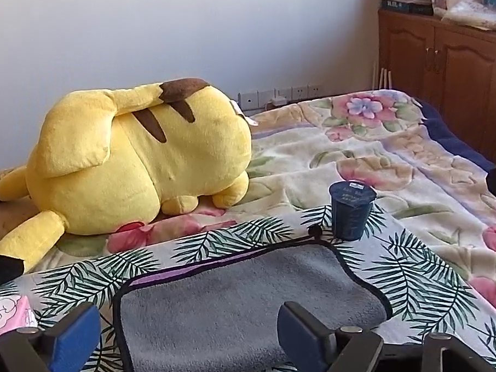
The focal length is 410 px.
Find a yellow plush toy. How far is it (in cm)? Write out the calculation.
Location: (132, 160)
Edge pixels: (74, 91), (121, 227)
Apparent size = √((121 - 74)² + (227 - 91)²) = 144 px
True size ≈ 22.8 cm
Depth = focal length × true size / apparent size = 410 × 22.8 / 144 = 64.9 cm
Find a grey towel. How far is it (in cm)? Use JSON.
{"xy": [242, 312], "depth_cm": 43.7}
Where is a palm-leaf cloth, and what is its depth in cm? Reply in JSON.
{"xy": [423, 274], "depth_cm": 46.5}
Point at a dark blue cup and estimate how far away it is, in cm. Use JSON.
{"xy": [350, 209], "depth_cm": 51.3}
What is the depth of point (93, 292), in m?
0.50
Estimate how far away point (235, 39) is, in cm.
155.3
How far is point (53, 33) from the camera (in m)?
1.37
